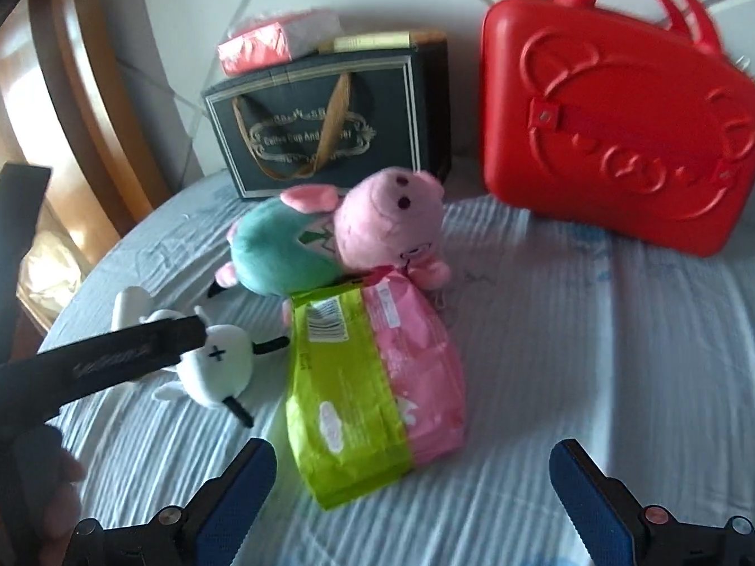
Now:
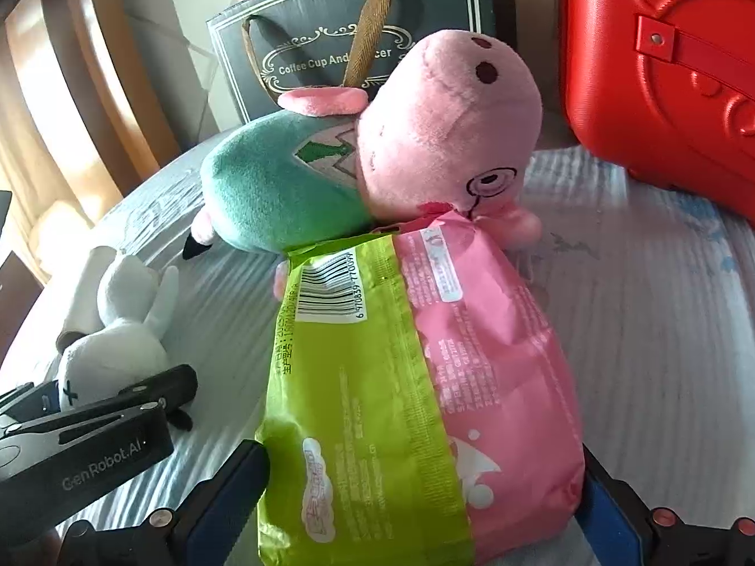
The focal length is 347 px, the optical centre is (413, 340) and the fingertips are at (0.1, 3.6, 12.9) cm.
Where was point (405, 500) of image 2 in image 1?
[375, 424]
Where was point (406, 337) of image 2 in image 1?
[371, 347]
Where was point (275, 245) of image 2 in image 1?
[285, 292]
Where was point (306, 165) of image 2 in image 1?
[304, 246]
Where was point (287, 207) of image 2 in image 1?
[293, 271]
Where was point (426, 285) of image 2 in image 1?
[380, 318]
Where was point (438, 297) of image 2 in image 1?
[387, 325]
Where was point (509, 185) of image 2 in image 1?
[427, 251]
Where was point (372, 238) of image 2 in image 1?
[347, 289]
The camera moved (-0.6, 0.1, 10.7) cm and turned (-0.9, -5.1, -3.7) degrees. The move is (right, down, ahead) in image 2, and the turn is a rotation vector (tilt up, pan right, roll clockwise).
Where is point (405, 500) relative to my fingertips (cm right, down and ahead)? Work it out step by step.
Same point in image 1: (375, 424)
Lens distortion: too large to triangulate
Estimated depth ≈ 8.2 cm
Right of the camera ≈ -0.2 cm
Down from the camera ≈ 4.1 cm
Offset = (right, down, depth) - fingertips = (-0.2, 4.1, 8.2) - (0.1, 3.6, 12.9) = (-0.3, 0.5, -4.7) cm
Between the fingers? maybe
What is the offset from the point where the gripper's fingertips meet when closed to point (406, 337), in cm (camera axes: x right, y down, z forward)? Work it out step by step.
Same point in image 1: (371, 347)
Lens distortion: small
Without the rotation = (371, 347) rotated by (0.9, 5.1, 3.7) degrees = (402, 340)
Disparity in x = 402 - 406 = -4 px, too small to triangulate
Estimated depth ≈ 11.5 cm
Right of the camera = (x - centre x) × depth / focal length = (406 - 413) × 11.5 / 347 = -0.2 cm
Down from the camera = (y - centre y) × depth / focal length = (337 - 340) × 11.5 / 347 = -0.1 cm
Offset = (right, down, depth) - fingertips = (-0.2, -0.1, 11.5) - (0.1, 3.6, 12.9) = (-0.3, -3.7, -1.4) cm
Between the fingers? no
